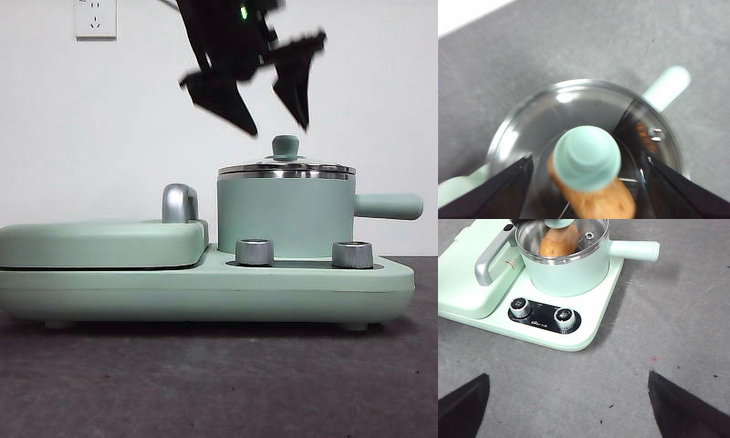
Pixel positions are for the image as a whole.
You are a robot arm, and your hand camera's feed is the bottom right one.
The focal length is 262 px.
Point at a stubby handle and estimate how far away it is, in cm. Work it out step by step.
Location: (634, 250)
Edges: (609, 250), (659, 251)
Apparent size = sqrt((659 - 609)^2 + (251 - 250)^2) = 50 px
True size ≈ 8.0 cm
Depth = focal length * true size / apparent size = 262 * 8.0 / 50 = 41.9 cm
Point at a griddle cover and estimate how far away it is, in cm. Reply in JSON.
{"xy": [462, 275], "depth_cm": 48.6}
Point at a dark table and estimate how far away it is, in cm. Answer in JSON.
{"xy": [692, 324], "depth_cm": 45.7}
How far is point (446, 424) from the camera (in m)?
0.087
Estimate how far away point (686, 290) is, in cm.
50.3
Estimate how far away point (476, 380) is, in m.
0.113
